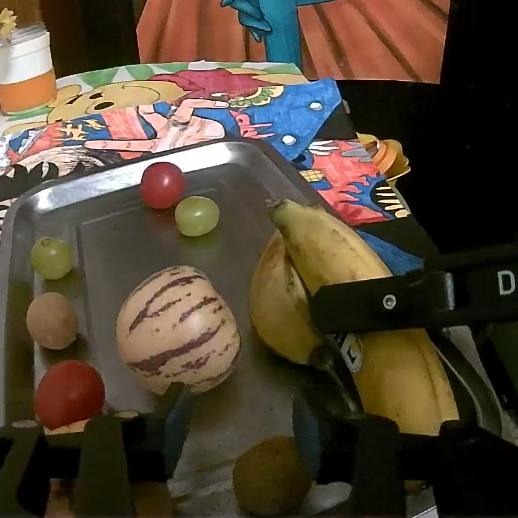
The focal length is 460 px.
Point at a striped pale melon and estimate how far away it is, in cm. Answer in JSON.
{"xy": [175, 329], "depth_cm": 16.7}
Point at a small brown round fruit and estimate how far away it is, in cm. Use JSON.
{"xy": [51, 321], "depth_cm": 20.7}
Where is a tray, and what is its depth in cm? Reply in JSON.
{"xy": [120, 239], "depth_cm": 28.4}
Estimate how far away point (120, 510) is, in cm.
6.4
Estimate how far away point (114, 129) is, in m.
0.381
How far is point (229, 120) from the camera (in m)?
0.379
